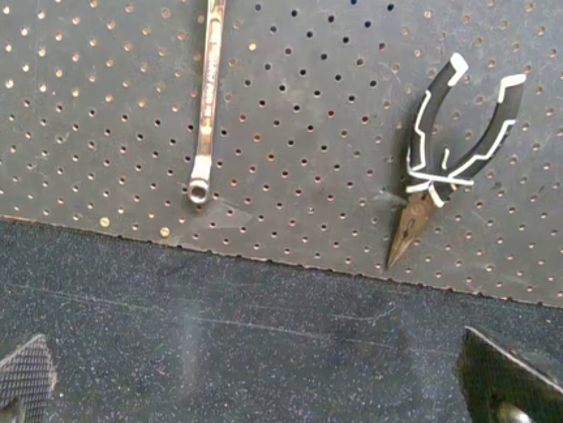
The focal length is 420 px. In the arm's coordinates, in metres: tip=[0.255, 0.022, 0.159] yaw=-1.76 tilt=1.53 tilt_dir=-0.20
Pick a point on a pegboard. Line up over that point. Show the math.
Pegboard: pixel (26, 64)
Spot straight below the gripper: below the image
Error right in the image ≈ -0.182 m
Error up in the image ≈ 0.250 m
Image right, in the arm's axes = (cos(yaw), sin(yaw)) = (cos(-1.76), sin(-1.76)) = (-0.188, -0.982)
Image up, in the arm's axes = (-sin(yaw), cos(yaw)) = (0.982, -0.188)
Move = error right · image right + error up · image up = -0.182 · (-0.188, -0.982) + 0.250 · (0.982, -0.188) = (0.280, 0.132) m
New position = tip + move = (0.255, 0.022) + (0.280, 0.132) = (0.535, 0.154) m
Length of the move = √(0.280² + 0.132²) = 0.310 m
Lined up before moving (within 0.02 m)? 0.310 ≥ 0.02, so no
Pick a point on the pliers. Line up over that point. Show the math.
Pliers: pixel (434, 179)
Spot straight below the gripper: below the image
Error right in the image ≈ 0.125 m
Error up in the image ≈ 0.204 m
Image right, in the arm's axes = (cos(yaw), sin(yaw)) = (cos(-1.76), sin(-1.76)) = (-0.188, -0.982)
Image up, in the arm's axes = (-sin(yaw), cos(yaw)) = (0.982, -0.188)
Move = error right · image right + error up · image up = 0.125 · (-0.188, -0.982) + 0.204 · (0.982, -0.188) = (0.177, -0.161) m
New position = tip + move = (0.255, 0.022) + (0.177, -0.161) = (0.432, -0.139) m
Length of the move = √(0.177² + (-0.161)²) = 0.239 m
Lined up before moving (within 0.02 m)? 0.239 ≥ 0.02, so no
